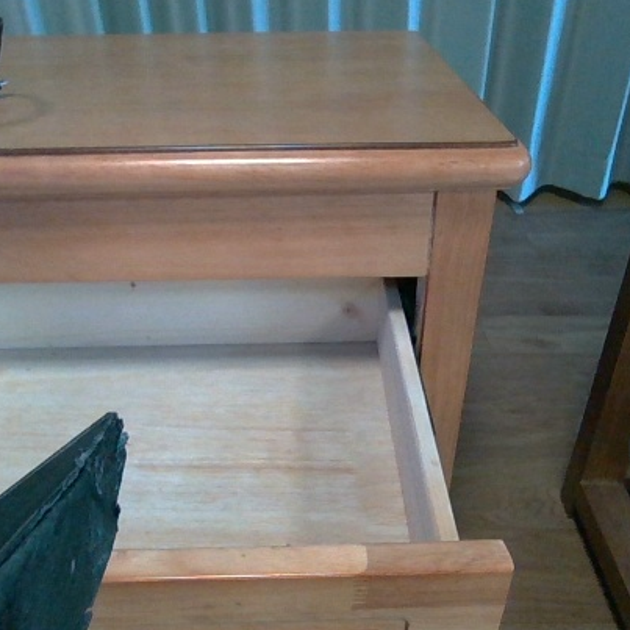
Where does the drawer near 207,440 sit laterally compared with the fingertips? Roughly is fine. left: 9 cm
